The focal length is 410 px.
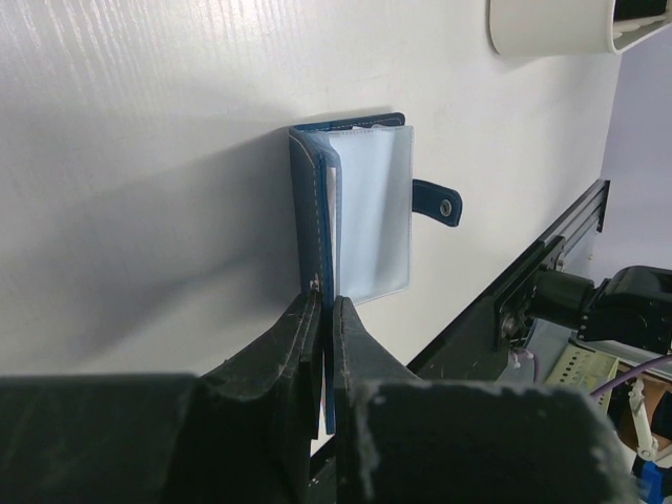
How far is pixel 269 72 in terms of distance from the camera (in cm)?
17.3

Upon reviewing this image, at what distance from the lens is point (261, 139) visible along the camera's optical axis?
17.8cm

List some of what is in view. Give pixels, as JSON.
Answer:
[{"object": "blue cover", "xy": [313, 210]}, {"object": "clear inner sleeve", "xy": [372, 210]}]

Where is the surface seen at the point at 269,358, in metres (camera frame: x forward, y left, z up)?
(0.086, 0.015, -0.021)

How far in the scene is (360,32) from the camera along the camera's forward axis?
0.668 ft

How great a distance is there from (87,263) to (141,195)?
0.097 ft

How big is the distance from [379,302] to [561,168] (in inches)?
13.41

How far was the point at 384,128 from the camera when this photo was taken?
0.641 feet

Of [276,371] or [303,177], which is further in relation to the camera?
[303,177]

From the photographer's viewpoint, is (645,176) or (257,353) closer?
(257,353)

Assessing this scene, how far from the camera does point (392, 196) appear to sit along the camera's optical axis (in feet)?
0.680

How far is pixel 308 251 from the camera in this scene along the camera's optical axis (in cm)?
18.8

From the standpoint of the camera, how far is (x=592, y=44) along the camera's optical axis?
0.259 meters

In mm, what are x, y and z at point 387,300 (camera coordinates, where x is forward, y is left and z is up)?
(286, -33, -31)

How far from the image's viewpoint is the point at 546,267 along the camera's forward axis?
1.641 feet

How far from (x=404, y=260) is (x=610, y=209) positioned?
63.2 cm

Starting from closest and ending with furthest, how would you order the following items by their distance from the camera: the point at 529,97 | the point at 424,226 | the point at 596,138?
the point at 424,226
the point at 529,97
the point at 596,138

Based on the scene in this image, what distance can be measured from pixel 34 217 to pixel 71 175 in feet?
0.056
